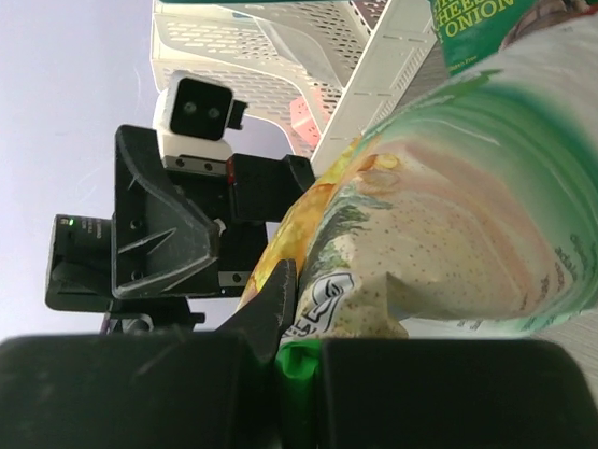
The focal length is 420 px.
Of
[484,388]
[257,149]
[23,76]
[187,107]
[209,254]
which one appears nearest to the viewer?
[484,388]

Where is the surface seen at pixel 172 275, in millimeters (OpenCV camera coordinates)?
(-60, 24, 201)

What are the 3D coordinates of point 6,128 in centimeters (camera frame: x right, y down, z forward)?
(-42.5, -13.9, 61.4)

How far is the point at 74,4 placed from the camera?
0.61m

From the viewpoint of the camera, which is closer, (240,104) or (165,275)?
(165,275)

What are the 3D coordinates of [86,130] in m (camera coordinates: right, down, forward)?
(-0.331, -0.146, 0.658)

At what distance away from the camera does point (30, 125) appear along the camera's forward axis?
2.053ft

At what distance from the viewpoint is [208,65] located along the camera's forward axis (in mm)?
650

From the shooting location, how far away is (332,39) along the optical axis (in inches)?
22.22

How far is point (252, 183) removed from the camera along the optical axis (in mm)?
296

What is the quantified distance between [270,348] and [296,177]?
231mm

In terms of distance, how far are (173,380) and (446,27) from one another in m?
0.38

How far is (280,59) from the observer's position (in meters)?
0.62

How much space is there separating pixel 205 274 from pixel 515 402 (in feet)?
0.76

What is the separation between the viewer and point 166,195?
0.21 metres

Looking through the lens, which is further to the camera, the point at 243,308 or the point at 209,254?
the point at 209,254

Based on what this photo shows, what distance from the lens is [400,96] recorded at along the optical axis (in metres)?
0.55

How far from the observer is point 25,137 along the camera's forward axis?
0.63 m

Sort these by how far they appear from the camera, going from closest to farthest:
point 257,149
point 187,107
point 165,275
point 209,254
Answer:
1. point 209,254
2. point 165,275
3. point 187,107
4. point 257,149

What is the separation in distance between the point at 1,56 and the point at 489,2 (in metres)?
0.63

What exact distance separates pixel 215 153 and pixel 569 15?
0.848 feet

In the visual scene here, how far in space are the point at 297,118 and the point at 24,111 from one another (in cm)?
40.1

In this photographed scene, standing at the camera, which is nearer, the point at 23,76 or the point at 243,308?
the point at 243,308
